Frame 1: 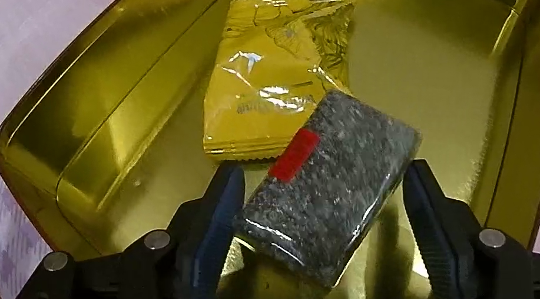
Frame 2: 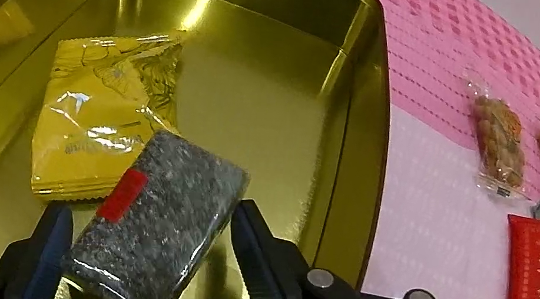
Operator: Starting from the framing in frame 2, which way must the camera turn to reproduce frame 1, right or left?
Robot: Left.
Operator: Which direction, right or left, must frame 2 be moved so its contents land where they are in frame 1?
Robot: Right.
